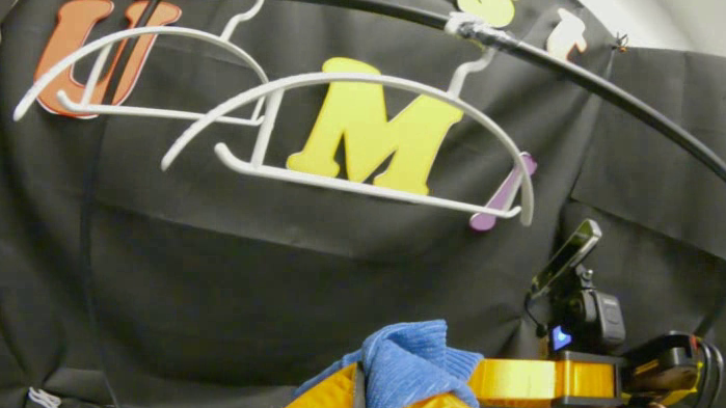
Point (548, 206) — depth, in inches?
33.8 inches
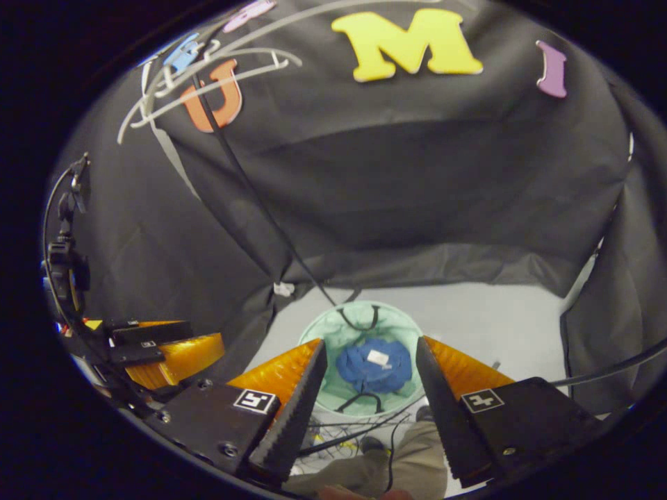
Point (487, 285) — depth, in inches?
27.9 inches
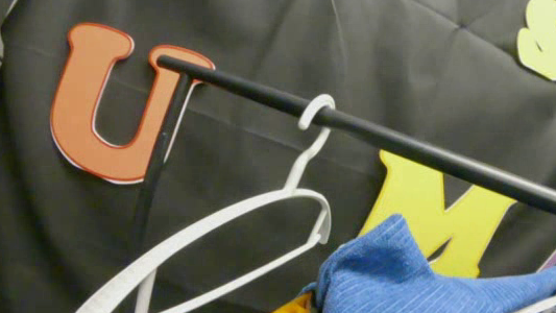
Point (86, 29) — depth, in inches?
19.6 inches
